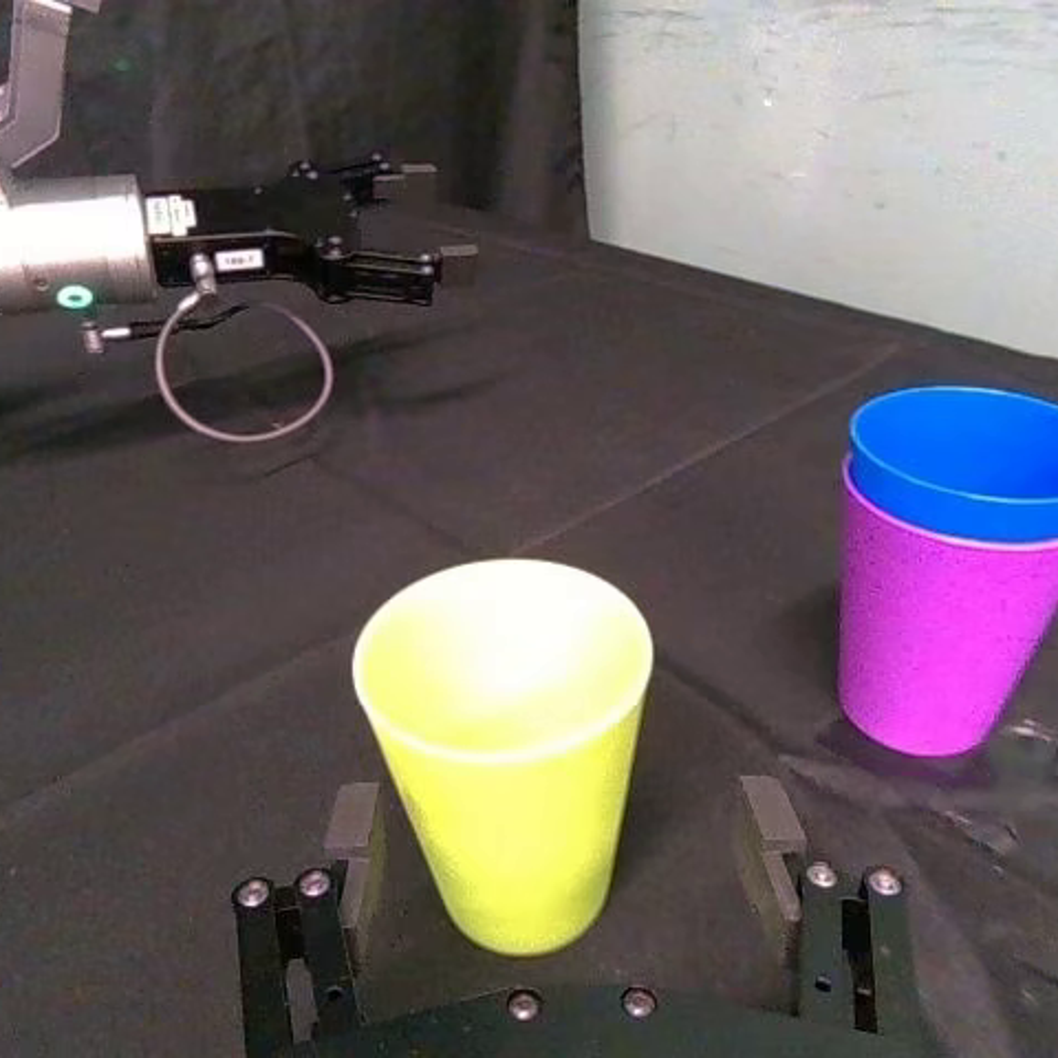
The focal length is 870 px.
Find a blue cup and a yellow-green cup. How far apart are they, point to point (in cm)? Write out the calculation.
Blue cup: pixel (959, 461), depth ≈ 25.5 cm
Yellow-green cup: pixel (503, 671), depth ≈ 22.1 cm
Gap across the image ≈ 14.6 cm
Depth gap = 25.5 − 22.1 = 3.4 cm
Distance = √(gap across the image² + depth gap²) = √(14.6² + 3.4²) = 15.0 cm
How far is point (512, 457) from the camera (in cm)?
42.6
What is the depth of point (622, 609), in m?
0.20
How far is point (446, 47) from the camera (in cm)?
85.0
